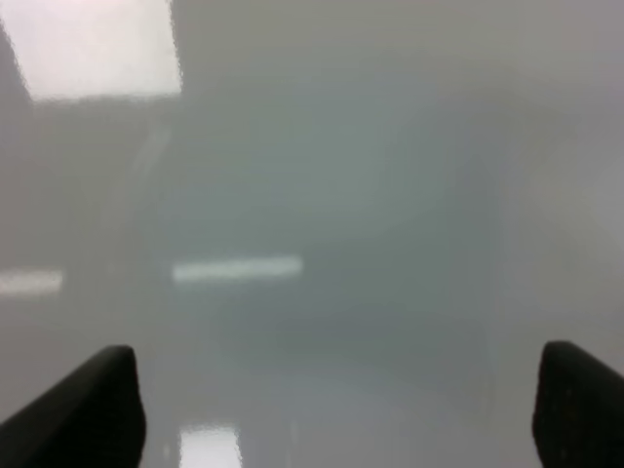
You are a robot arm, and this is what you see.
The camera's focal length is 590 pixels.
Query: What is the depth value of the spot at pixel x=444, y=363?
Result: 300 mm.
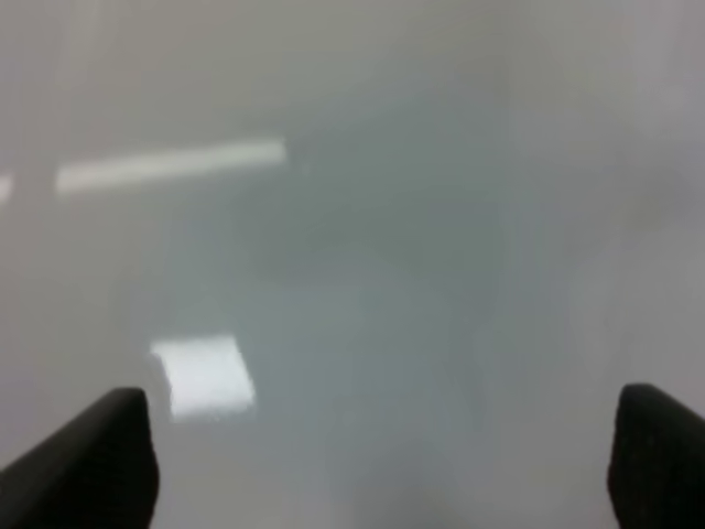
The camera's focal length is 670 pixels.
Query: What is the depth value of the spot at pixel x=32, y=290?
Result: 262 mm.
